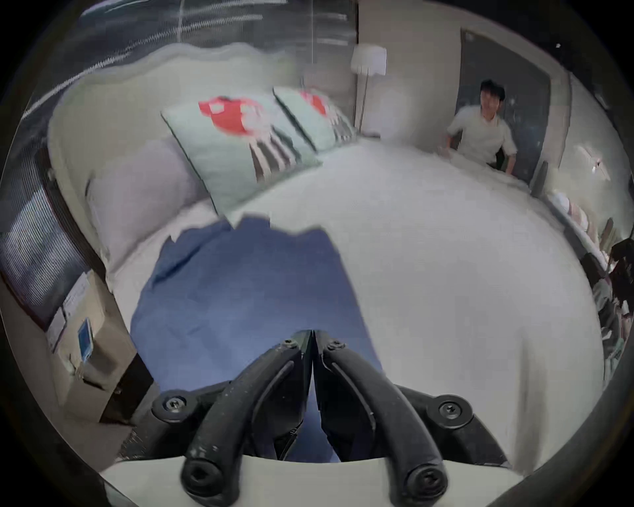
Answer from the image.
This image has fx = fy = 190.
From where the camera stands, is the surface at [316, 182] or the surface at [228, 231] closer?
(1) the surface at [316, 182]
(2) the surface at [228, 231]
2
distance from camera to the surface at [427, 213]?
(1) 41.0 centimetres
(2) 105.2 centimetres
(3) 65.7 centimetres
1
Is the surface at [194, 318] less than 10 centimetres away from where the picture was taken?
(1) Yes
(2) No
2
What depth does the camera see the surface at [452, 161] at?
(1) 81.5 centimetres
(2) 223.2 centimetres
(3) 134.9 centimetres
1
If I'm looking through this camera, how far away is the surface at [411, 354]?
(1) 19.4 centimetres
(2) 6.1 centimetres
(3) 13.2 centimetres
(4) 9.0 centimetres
1
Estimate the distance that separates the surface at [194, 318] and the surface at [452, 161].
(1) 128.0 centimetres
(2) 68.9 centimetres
1
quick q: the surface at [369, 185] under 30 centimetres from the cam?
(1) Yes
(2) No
2
